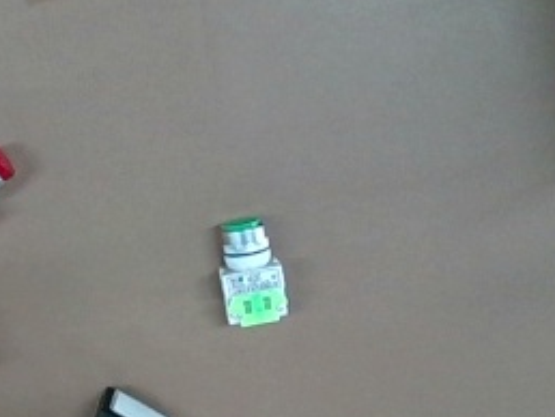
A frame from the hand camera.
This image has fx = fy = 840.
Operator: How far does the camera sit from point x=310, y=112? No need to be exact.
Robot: 0.53 m
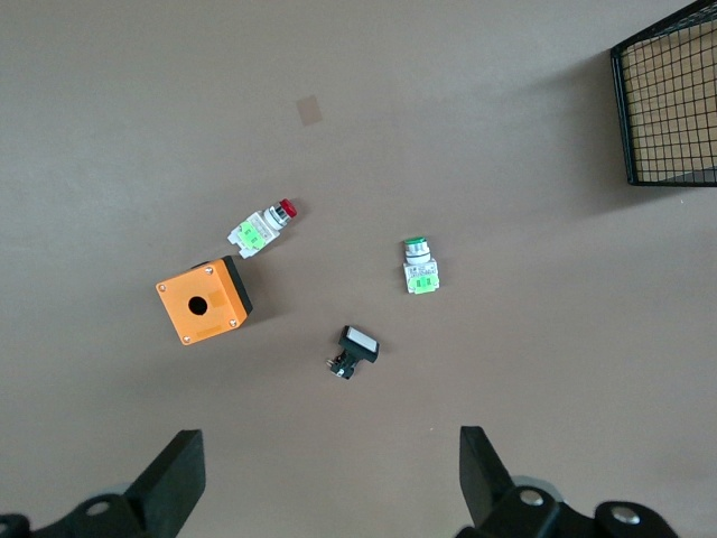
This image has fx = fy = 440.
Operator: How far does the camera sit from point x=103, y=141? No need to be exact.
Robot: 0.50 m
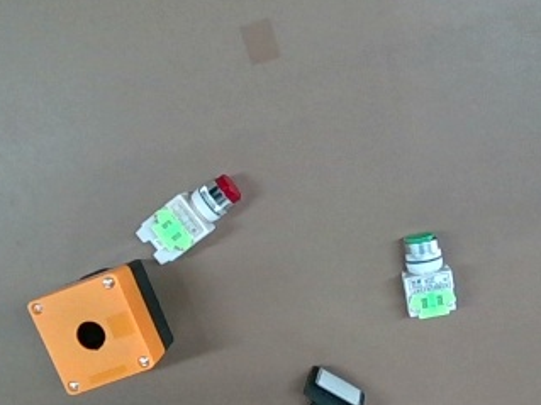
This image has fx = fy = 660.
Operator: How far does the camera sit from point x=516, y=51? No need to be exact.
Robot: 0.50 m
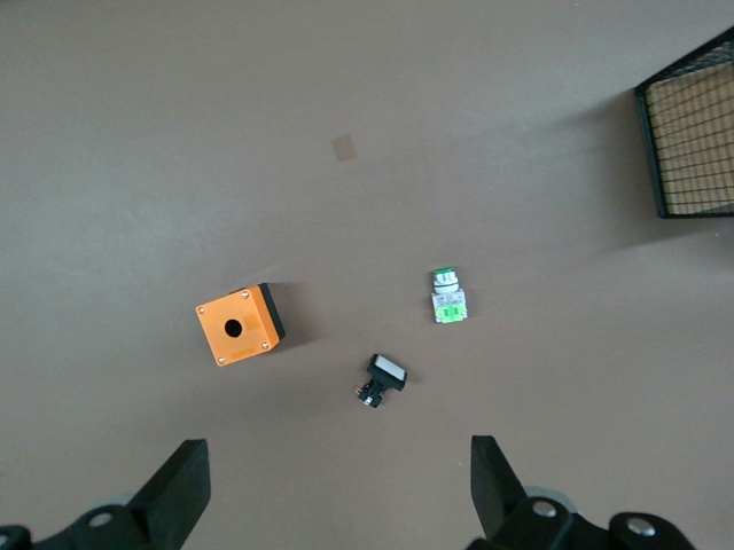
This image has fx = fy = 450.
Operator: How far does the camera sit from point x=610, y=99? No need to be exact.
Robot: 0.51 m
